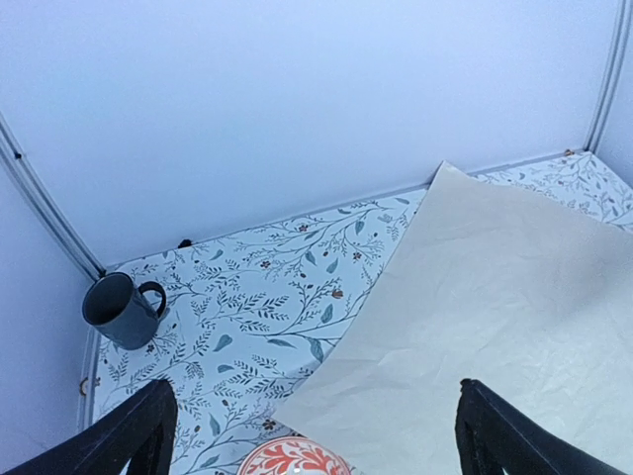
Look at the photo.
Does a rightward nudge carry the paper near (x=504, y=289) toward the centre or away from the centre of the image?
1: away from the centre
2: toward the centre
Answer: 1
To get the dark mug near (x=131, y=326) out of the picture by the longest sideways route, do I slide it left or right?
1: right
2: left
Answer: 1
